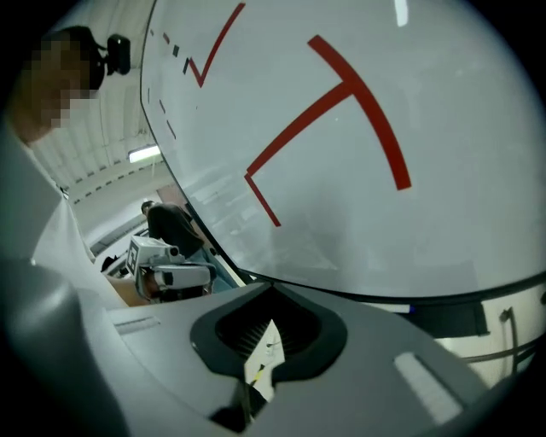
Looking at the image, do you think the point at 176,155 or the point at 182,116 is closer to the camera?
the point at 182,116

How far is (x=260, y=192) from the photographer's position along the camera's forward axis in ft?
0.527

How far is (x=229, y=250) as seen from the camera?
1.337 feet

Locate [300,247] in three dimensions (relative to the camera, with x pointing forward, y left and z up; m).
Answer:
(0.171, -0.038, -0.040)

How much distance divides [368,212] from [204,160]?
0.818ft

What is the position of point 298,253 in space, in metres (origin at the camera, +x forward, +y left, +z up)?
(0.182, -0.036, -0.052)

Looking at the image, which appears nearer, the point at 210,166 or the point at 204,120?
the point at 204,120

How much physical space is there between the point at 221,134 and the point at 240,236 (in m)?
0.203

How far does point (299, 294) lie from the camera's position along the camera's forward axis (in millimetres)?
84

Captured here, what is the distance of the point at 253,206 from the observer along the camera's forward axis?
185 millimetres

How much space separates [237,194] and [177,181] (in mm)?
355

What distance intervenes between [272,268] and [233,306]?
216mm

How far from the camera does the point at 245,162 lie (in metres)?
0.148

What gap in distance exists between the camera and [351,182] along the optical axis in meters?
0.089

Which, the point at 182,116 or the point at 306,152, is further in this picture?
the point at 182,116

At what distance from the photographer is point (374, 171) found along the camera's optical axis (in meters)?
0.074

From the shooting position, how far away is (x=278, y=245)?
0.203m
